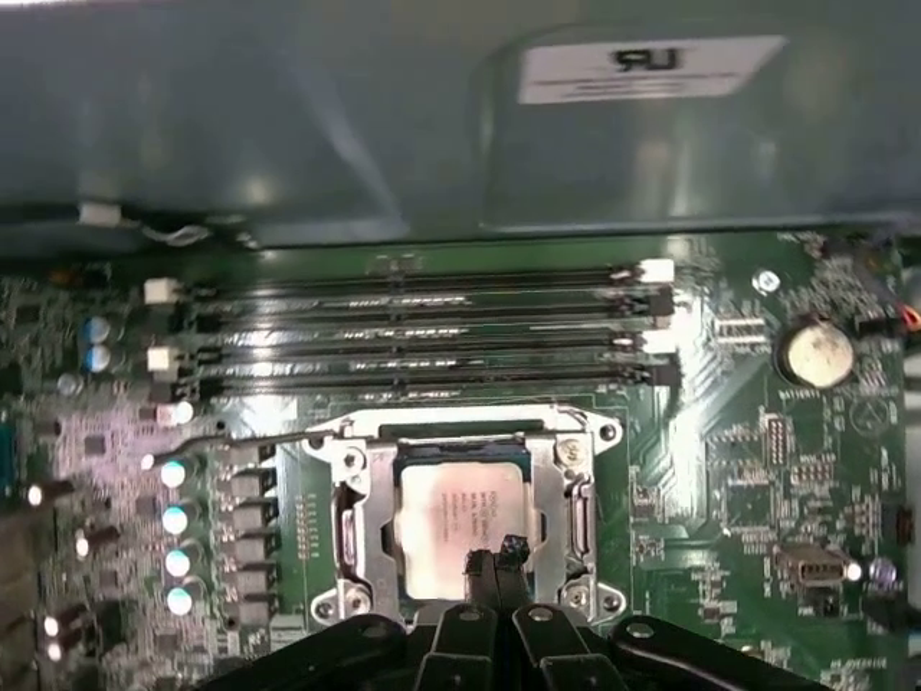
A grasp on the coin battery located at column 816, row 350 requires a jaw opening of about 0.022 meters.
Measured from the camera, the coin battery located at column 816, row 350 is 0.176 meters away.
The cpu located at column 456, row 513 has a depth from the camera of 0.178 meters.
